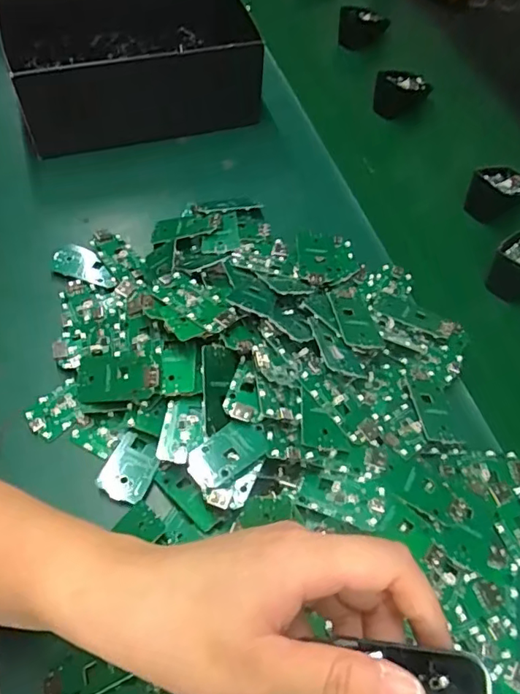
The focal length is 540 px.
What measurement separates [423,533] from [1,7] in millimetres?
634

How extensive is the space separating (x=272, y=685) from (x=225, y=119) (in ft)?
1.74

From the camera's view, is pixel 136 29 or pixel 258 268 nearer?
pixel 258 268

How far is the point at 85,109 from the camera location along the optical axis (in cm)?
49.8

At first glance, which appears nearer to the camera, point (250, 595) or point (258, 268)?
point (250, 595)

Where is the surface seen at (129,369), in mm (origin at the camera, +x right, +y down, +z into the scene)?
(-90, 15, 369)

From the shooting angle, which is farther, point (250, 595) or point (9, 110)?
point (9, 110)

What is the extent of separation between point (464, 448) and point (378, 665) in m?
0.23

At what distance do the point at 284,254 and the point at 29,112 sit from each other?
0.877ft

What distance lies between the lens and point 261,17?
0.83m

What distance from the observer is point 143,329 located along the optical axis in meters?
0.39

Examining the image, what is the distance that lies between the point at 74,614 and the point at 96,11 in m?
0.61

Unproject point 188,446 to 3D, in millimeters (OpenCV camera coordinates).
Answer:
(-47, 65, 347)

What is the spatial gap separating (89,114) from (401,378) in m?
0.37

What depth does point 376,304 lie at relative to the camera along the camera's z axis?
17.46 inches

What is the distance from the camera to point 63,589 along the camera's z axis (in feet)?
0.64

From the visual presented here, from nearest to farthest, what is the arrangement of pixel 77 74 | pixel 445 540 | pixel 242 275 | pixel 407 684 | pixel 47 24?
pixel 407 684, pixel 445 540, pixel 242 275, pixel 77 74, pixel 47 24

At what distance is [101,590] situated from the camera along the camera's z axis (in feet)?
0.62

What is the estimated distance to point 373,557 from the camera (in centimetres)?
19.5

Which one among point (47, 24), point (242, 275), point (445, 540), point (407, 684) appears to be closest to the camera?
point (407, 684)

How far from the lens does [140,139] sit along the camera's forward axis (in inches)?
21.66

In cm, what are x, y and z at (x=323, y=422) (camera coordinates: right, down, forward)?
(4.1, 4.9, 34.5)

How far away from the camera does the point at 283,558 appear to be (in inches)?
7.47
